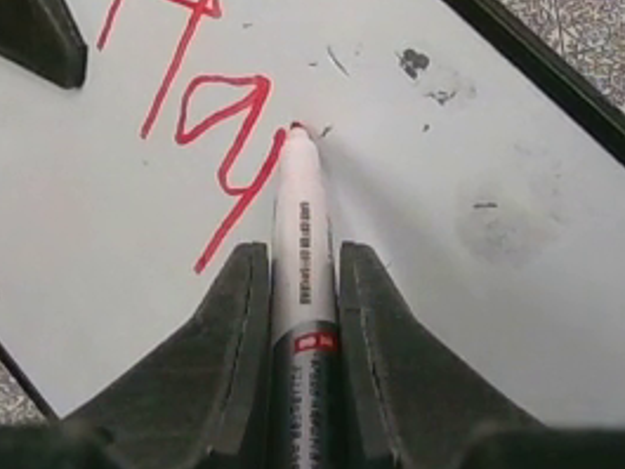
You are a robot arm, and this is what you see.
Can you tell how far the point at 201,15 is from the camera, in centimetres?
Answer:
20.5 cm
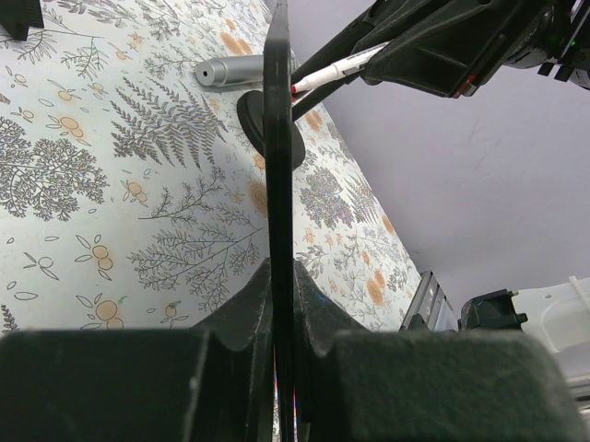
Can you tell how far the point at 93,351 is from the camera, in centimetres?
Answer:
3.2 cm
